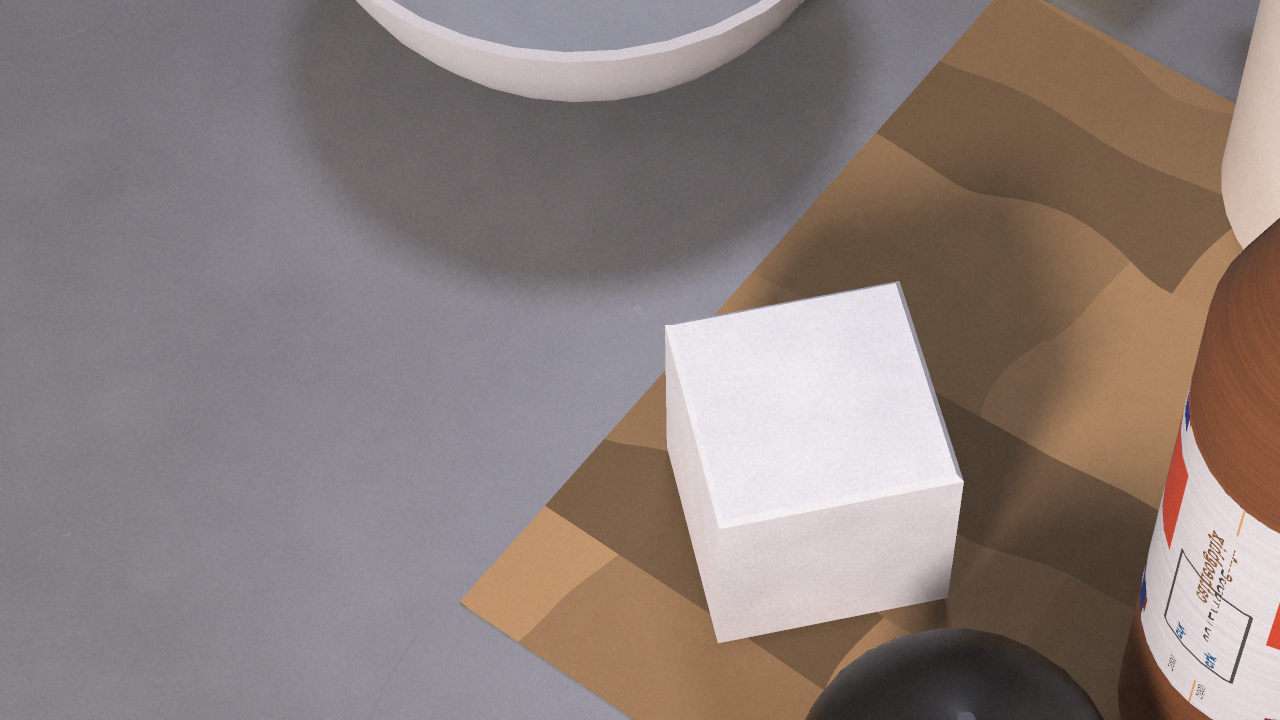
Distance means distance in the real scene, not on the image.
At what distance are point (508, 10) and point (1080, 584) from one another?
208mm

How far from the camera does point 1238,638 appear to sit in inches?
23.01

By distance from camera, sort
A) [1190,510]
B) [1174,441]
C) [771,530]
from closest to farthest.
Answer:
[1190,510] < [771,530] < [1174,441]

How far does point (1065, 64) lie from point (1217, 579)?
214 millimetres

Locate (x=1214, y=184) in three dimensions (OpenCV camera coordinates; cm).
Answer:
(13.8, -4.2, 73.6)

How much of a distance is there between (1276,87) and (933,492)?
127 millimetres

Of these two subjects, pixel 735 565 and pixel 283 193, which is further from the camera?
pixel 283 193

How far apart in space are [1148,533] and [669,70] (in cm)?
15.1

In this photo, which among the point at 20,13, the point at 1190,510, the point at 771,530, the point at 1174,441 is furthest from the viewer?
the point at 20,13

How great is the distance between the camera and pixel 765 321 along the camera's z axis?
654mm

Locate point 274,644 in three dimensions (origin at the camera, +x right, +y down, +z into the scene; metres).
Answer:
(-0.080, 0.062, 0.672)

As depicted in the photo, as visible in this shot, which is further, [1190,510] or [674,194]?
[674,194]

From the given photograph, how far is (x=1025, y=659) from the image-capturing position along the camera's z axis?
1.968 ft

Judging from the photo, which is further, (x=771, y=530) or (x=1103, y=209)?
(x=1103, y=209)

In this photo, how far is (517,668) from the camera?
0.667 m

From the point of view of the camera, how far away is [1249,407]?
1.751 feet

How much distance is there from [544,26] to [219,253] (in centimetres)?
10.1

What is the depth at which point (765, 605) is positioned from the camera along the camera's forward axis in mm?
658

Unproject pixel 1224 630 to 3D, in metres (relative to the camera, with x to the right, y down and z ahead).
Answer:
(0.112, 0.052, 0.586)

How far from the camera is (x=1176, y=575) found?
0.592 meters

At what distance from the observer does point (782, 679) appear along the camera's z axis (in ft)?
2.179

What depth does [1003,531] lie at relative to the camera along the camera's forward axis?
2.244ft

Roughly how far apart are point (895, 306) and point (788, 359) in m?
0.027
